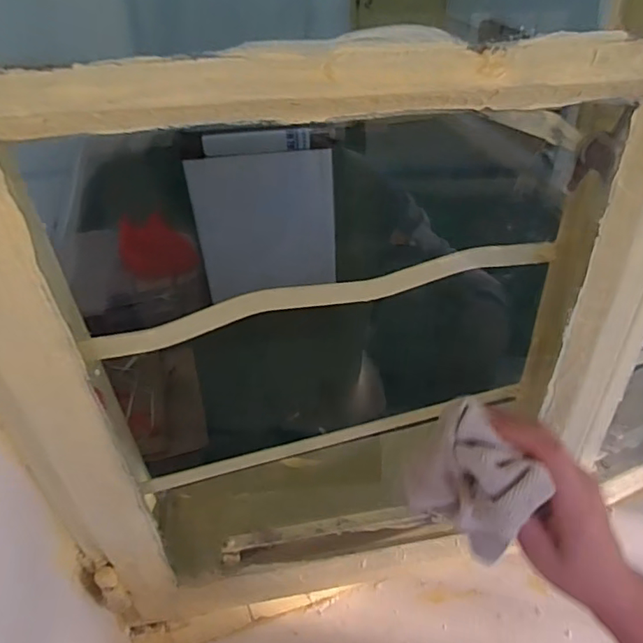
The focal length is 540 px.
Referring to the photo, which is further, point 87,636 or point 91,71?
point 87,636

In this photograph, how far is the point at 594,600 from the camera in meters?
0.329

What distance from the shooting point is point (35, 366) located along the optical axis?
1.103 feet

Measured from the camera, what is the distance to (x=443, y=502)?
0.335m

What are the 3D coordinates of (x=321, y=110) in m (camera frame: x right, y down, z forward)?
(0.001, -0.104, 0.269)

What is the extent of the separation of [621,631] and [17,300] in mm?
419

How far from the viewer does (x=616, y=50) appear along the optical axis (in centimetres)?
26.5

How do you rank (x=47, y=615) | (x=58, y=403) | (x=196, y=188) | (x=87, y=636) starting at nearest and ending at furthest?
(x=58, y=403), (x=47, y=615), (x=87, y=636), (x=196, y=188)

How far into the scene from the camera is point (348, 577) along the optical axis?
1.775 ft

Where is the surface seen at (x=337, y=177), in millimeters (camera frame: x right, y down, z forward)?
(86, -693, 2627)

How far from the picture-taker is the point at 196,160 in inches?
101.94

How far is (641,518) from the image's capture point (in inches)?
26.85

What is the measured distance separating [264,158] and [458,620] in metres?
2.263

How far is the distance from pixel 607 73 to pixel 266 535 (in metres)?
0.496

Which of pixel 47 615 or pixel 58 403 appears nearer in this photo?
pixel 58 403

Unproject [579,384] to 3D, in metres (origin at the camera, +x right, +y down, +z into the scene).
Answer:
(0.204, 0.049, 0.410)

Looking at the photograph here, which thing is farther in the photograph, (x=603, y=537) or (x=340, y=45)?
(x=603, y=537)

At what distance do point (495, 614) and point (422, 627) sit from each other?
0.278ft

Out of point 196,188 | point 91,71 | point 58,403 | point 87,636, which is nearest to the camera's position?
point 91,71

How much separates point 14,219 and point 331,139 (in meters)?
2.366

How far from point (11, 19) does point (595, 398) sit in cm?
189.7

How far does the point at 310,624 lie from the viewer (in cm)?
59.7

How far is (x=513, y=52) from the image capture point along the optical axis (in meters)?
0.261
